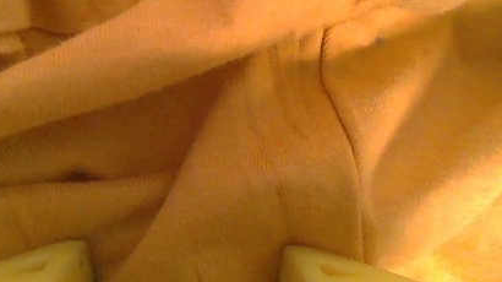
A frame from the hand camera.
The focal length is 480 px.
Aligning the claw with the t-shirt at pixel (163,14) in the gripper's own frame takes 0.004 metres left and 0.048 metres up.
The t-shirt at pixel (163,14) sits 0.049 metres from the gripper's fingertips.
